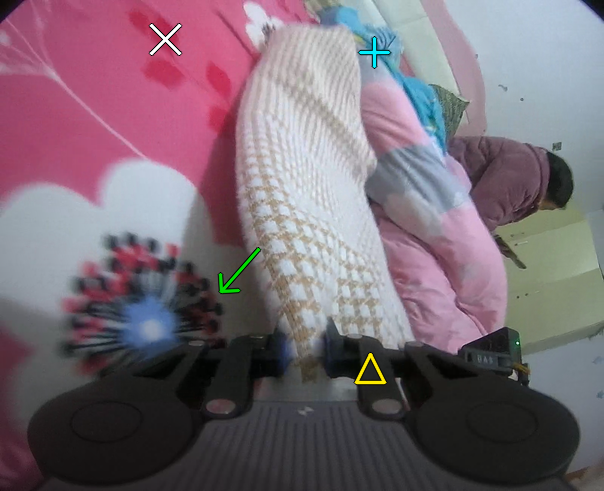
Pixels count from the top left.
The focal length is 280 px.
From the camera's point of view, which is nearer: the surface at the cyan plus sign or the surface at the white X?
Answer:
surface at the white X
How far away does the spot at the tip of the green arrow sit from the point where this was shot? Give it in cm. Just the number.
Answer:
21.6
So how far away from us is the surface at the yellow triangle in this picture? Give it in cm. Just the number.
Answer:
7.8
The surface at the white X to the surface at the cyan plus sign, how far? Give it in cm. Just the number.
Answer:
56.0
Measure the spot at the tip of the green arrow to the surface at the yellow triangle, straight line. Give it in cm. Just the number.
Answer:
16.2
